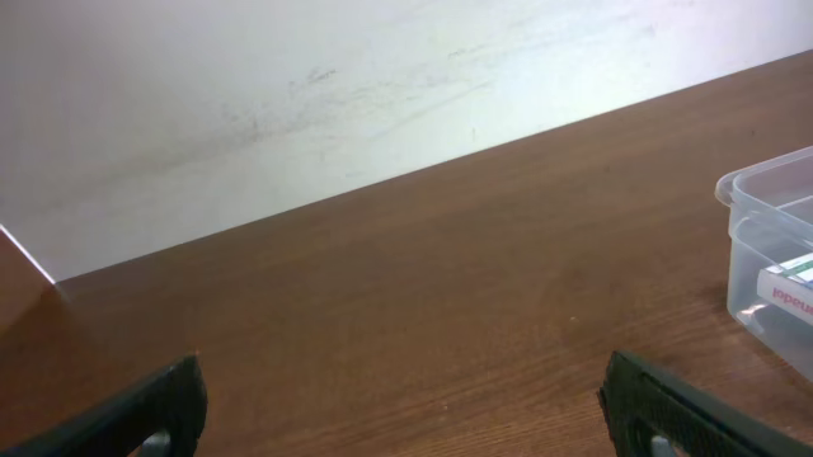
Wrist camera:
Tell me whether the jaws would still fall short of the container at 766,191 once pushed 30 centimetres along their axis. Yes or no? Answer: no
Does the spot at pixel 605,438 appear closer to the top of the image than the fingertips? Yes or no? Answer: no
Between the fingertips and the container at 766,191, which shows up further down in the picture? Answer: the fingertips
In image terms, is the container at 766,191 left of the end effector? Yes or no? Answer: no
